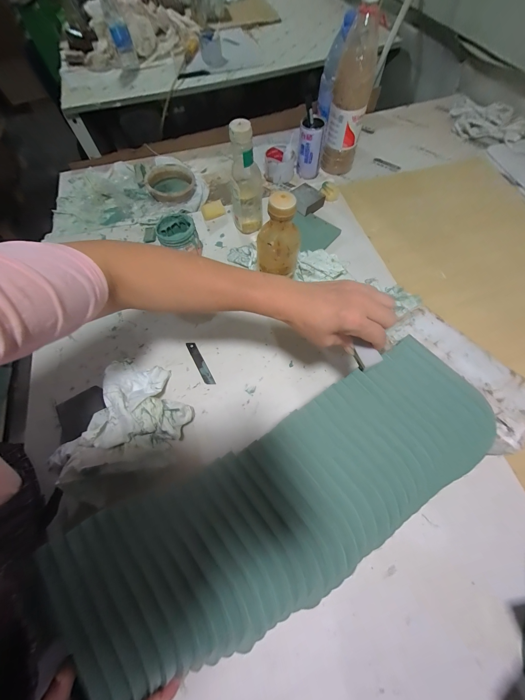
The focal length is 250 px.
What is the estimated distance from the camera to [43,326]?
0.203 m

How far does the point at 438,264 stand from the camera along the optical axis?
556mm

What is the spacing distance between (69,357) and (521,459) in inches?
31.81

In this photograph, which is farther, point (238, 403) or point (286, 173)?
point (286, 173)

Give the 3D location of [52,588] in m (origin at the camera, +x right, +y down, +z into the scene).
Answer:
(-0.213, 0.242, 0.252)

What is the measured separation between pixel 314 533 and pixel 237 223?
1.970ft

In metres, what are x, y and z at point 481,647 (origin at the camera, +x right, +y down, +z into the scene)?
(0.271, 0.369, 0.308)

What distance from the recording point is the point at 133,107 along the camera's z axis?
35.54 inches

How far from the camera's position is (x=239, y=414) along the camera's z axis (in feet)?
1.420

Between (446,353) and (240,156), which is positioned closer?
(446,353)

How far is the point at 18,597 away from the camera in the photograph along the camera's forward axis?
191mm

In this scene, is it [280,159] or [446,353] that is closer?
[446,353]

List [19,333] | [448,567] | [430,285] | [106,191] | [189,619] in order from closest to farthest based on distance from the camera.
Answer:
[19,333]
[189,619]
[448,567]
[430,285]
[106,191]

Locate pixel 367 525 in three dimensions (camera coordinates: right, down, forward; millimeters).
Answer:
(113, 188, 268)

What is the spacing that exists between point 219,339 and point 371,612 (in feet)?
1.516

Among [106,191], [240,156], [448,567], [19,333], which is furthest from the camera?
[106,191]

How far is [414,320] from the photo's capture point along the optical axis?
0.386 metres

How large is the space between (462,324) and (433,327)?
0.625 feet

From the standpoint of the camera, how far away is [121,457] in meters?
0.355

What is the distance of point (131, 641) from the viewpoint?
0.246 m

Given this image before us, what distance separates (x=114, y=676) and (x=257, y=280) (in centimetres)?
42.4

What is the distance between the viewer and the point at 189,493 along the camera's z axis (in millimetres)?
276

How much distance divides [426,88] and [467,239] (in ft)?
3.312
